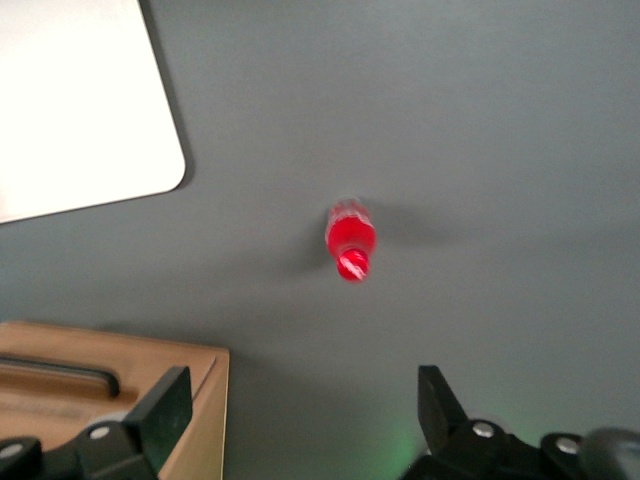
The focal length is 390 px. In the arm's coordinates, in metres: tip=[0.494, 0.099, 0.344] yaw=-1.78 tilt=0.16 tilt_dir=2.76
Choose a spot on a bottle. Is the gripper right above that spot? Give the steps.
Bottle: at (350, 237)
Spot straight below the gripper: (324, 206)
Error right in the image ≈ 0.027 m
Error up in the image ≈ -0.003 m
Image right, in the arm's axes = (cos(yaw), sin(yaw)) = (cos(-1.78), sin(-1.78)) = (-0.208, -0.978)
Image up, in the arm's axes = (-sin(yaw), cos(yaw)) = (0.978, -0.208)
Move = error right × image right + error up × image up = 0.027 × (-0.208, -0.978) + (-0.003) × (0.978, -0.208) = (-0.009, -0.026) m
Goal = tip + move = (0.494, 0.099) + (-0.009, -0.026) = (0.485, 0.073) m
Length of the move = √((-0.009)² + (-0.026)²) = 0.028 m
Lined up (within 0.02 m)? 0.028 ≥ 0.02, so no
